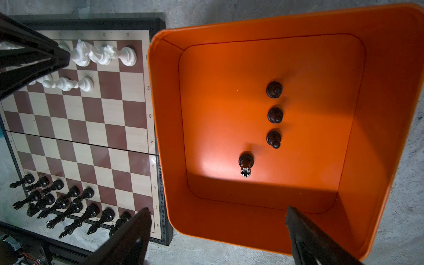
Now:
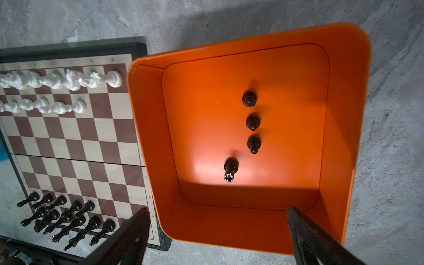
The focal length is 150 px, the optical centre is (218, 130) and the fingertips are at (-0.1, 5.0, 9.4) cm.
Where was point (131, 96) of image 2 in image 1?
[149, 74]
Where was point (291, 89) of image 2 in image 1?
[321, 82]
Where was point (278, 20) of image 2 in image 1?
[314, 6]
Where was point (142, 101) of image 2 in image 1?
[160, 80]
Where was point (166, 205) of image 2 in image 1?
[174, 196]
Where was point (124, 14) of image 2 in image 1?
out of view
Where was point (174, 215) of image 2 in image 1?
[181, 208]
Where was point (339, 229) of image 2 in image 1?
[364, 236]
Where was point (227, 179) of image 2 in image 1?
[243, 174]
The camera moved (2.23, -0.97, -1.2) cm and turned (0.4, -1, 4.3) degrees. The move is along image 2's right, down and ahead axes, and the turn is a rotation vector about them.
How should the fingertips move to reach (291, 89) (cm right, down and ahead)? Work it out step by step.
In image 1: (321, 82)
Lens distortion: small
Without the rotation = (321, 82) rotated by (-0.4, 1, -4.3) degrees = (321, 75)
Shift in x = 321 - 291 = 30 px
Pixels from centre = 321 - 218 = 103 px
Depth = (focal length * move right - pixels from centre * move ahead) / shift = (150 * 2.23 - 103 * (-1.2)) / 30 = (334.5 - (-123.6)) / 30 = 458.1 / 30 = 15.3 cm
Right of the camera: about 7.5 cm
Down from the camera: about -4.0 cm
From the fingertips = (right, down, depth) - fingertips = (7.5, -4.0, 15.3) - (-0.1, 5.0, 9.4) = (7.6, -9.0, 5.9) cm
If I closed now, would that point be between the fingertips? no
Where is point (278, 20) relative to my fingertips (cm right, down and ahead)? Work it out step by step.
In image 1: (314, 6)
Lens distortion: small
Without the rotation = (314, 6) rotated by (-0.4, 1, -4.3) degrees = (308, -1)
Shift in x = 308 - 278 = 30 px
Pixels from centre = 308 - 218 = 90 px
Depth = (focal length * move right - pixels from centre * move ahead) / shift = (150 * 2.23 - 90 * (-1.2)) / 30 = (334.5 - (-108)) / 30 = 442.5 / 30 = 14.8 cm
Right of the camera: about 5.9 cm
Down from the camera: about -10.2 cm
From the fingertips = (right, down, depth) - fingertips = (5.9, -10.2, 14.8) - (-0.1, 5.0, 9.4) = (6.0, -15.2, 5.4) cm
If I closed now, would that point be between the fingertips? no
